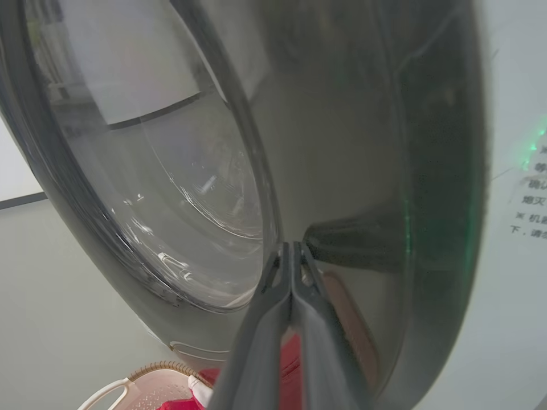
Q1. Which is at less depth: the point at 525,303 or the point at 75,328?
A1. point at 525,303

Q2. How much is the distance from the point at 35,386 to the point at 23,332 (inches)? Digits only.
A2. 7.9

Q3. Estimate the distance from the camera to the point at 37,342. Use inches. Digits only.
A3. 25.4

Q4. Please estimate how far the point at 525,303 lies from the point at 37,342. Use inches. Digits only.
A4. 35.2

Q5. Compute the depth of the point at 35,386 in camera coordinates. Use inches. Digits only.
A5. 21.4

